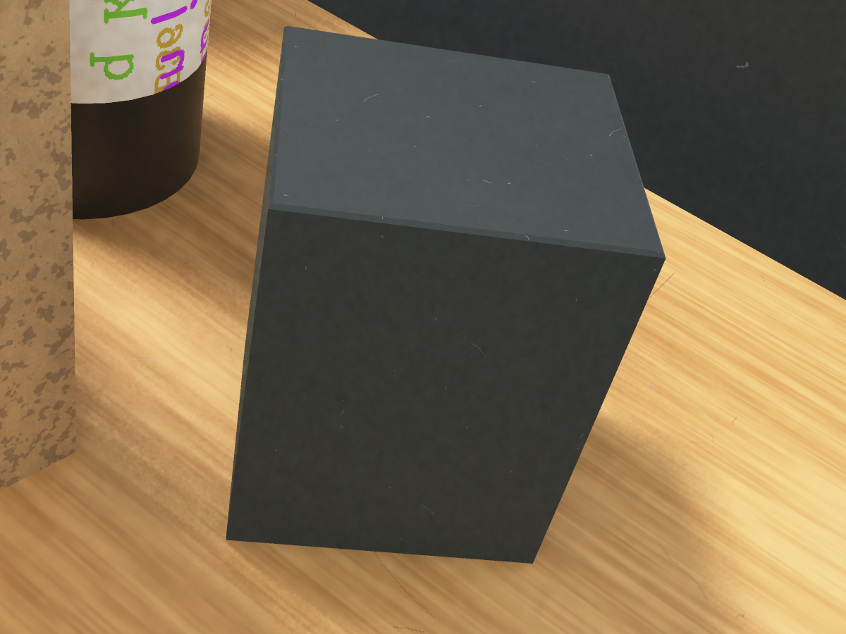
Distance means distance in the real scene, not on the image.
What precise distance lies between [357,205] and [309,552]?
98mm

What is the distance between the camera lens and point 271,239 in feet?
0.667

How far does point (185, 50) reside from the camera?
0.320 m

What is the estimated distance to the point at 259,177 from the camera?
0.366 metres

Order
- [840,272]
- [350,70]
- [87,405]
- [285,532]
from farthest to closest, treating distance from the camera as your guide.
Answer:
1. [840,272]
2. [87,405]
3. [285,532]
4. [350,70]

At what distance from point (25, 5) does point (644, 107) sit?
12.48 inches

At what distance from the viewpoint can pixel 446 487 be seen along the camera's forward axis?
253mm

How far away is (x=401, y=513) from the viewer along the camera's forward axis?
0.259 m

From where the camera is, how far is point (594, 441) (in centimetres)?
30.9

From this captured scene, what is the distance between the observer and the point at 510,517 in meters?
0.262

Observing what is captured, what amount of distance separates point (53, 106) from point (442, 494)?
11.5cm

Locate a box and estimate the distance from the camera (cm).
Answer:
[433,298], 21.5 cm

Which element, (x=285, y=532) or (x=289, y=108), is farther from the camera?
(x=285, y=532)

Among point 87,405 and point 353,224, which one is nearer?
point 353,224

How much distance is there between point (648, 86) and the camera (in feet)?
1.504

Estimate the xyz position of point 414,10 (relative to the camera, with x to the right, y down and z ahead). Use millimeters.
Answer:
(-4, -136, 510)

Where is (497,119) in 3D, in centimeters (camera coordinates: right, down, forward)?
(1.5, -4.0, 23.3)

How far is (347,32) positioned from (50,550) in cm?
25.7
